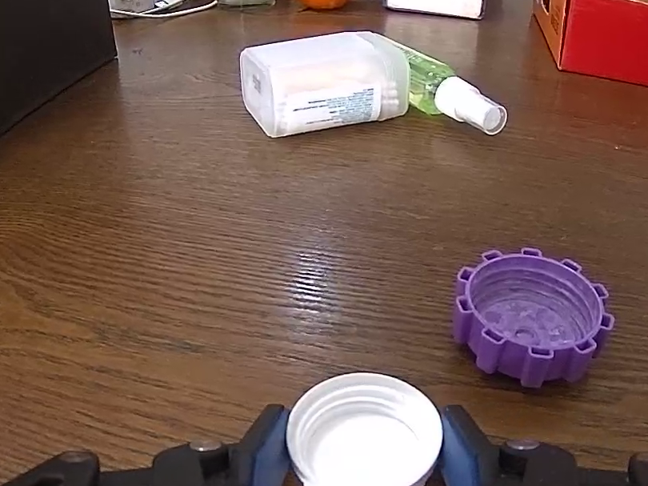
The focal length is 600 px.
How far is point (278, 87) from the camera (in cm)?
29.8
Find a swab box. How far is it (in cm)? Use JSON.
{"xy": [322, 83], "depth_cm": 30.8}
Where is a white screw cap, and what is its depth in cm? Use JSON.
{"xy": [366, 447], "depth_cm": 14.8}
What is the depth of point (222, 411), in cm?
17.6
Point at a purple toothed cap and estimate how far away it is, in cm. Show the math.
Pixel: (533, 321)
Endpoints: (454, 294), (604, 340)
Span in pixels = √((604 - 454)² + (340 - 294)²) = 157 px
True span ≈ 5.1 cm
Depth = focal length × true span / span in pixels = 600 × 5.1 / 157 = 19.5 cm
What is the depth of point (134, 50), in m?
0.454
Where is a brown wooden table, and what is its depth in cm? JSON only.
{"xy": [130, 283], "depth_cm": 22.1}
